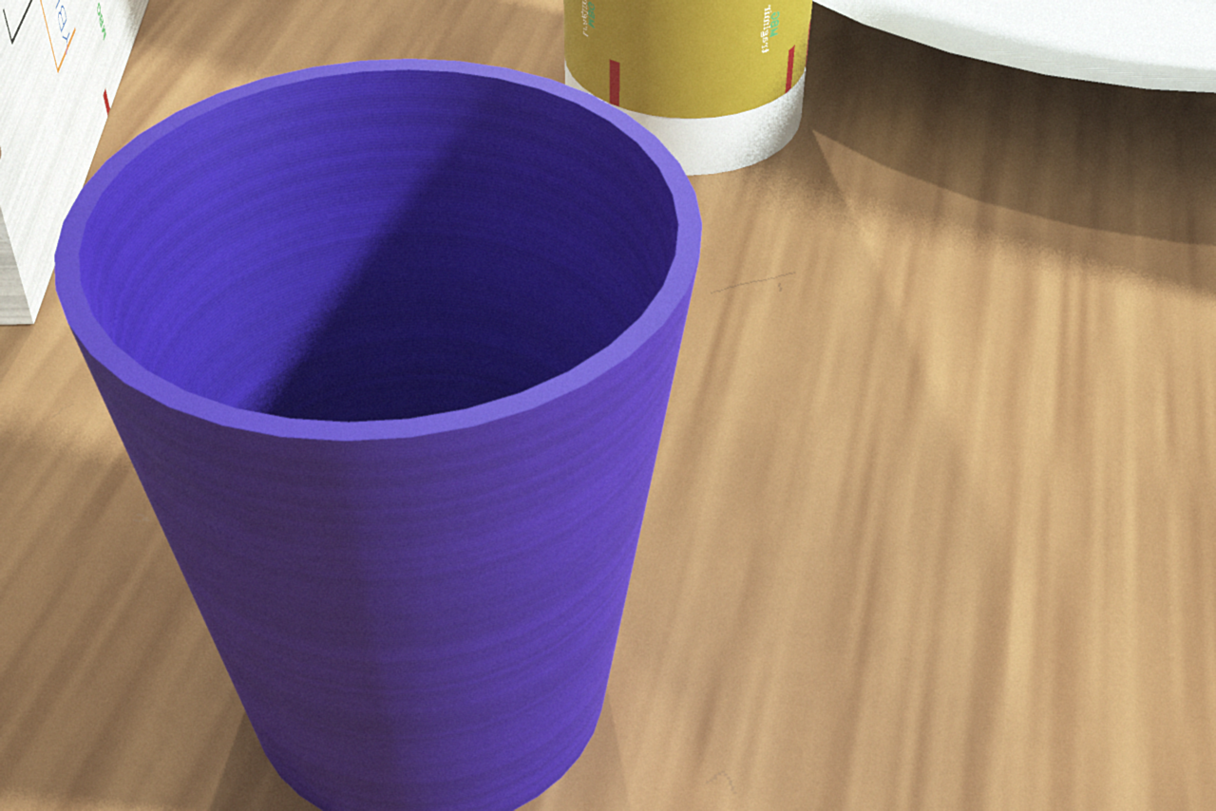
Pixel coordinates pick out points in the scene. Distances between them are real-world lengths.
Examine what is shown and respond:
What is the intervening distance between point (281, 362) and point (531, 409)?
0.084 meters

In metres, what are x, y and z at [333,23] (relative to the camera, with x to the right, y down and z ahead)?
(-0.071, -0.099, 0.441)

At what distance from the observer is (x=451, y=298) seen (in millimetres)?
267

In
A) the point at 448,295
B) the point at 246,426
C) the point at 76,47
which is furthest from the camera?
the point at 76,47

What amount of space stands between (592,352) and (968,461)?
0.096 meters

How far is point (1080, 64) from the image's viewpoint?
1.291 ft

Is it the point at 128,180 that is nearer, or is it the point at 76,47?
the point at 128,180

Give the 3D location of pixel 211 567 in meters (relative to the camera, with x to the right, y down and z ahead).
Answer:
(-0.051, 0.021, 0.218)

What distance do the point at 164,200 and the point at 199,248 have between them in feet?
0.034

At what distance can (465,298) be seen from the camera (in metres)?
0.266

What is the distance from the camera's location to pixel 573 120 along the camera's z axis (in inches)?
9.49

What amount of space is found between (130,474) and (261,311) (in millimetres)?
74

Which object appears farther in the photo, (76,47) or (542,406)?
(76,47)

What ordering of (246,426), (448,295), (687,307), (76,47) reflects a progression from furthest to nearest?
(76,47) → (448,295) → (687,307) → (246,426)

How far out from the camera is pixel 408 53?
0.429 m

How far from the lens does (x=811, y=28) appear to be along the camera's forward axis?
0.440 m

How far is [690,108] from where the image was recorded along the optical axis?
0.378m

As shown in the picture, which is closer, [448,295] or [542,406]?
[542,406]

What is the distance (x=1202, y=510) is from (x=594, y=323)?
0.127m

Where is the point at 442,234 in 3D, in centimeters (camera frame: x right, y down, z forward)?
(-2.5, -2.6, 26.1)

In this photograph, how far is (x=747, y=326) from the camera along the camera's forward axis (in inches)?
13.74

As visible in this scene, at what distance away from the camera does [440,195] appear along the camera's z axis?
25.7 cm

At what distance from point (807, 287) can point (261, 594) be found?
0.173m
